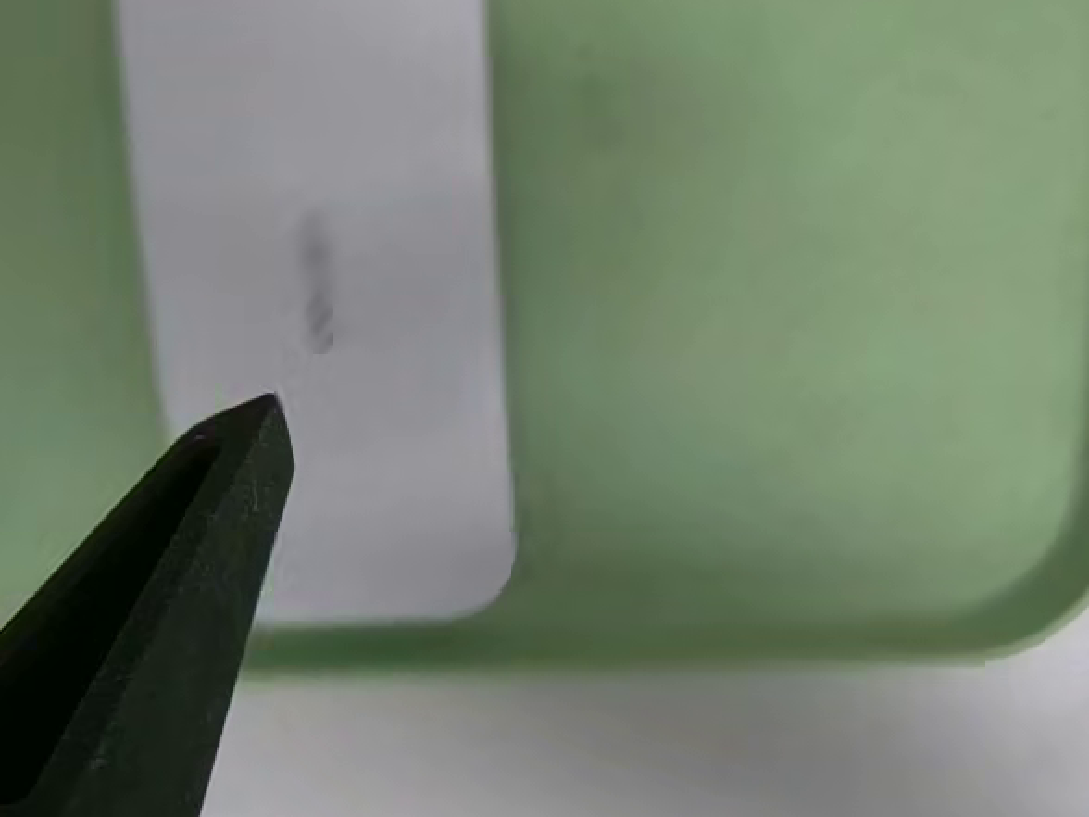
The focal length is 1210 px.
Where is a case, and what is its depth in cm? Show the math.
Location: (313, 152)
Edge pixels: (140, 258), (497, 239)
Size in pixels = √((497 − 140)² + (258 − 239)²) = 358 px
Real size ≈ 6.1 cm
Depth = focal length × real size ÷ size in pixels = 1210 × 6.1 ÷ 358 = 20.6 cm
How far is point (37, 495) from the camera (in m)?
0.25
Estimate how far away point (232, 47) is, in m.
0.20
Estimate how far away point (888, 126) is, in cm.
23.1
